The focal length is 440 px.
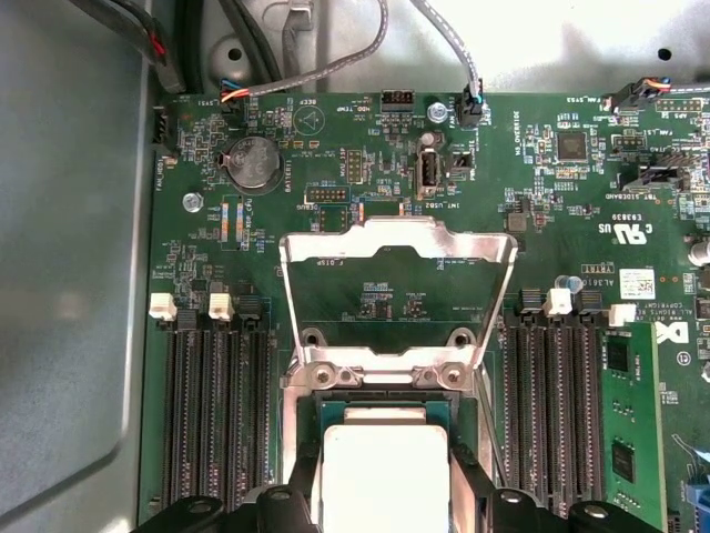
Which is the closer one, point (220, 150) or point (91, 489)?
point (91, 489)

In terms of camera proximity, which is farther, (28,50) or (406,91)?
(406,91)

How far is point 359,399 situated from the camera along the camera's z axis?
0.511ft

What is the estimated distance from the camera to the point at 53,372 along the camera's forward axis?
0.391 ft

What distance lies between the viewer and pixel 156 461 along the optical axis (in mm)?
158

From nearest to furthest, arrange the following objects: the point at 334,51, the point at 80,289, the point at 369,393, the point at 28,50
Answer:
the point at 28,50
the point at 80,289
the point at 369,393
the point at 334,51

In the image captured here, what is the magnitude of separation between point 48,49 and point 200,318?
0.088m

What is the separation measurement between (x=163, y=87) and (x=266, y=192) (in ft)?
0.183

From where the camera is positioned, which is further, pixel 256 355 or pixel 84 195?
pixel 256 355

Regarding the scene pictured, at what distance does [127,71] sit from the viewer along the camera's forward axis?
155 mm

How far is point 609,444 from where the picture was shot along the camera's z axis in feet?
0.492

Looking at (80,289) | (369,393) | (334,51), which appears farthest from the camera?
(334,51)

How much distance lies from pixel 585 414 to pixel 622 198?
82 millimetres

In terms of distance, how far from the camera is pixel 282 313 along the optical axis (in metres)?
0.164

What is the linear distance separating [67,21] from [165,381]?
11.8cm

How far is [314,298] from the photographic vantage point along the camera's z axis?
0.165 metres

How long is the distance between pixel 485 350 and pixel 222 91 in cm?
13.3

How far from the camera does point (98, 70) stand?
138 mm

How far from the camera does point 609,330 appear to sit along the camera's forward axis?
0.150m

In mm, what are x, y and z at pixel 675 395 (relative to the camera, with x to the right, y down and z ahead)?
(117, 46, 159)

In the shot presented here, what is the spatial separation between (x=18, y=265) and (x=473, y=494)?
0.127m

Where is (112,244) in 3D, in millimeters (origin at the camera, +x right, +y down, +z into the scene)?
(-82, -9, 148)

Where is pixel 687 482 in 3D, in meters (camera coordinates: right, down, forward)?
(0.120, 0.076, 0.157)
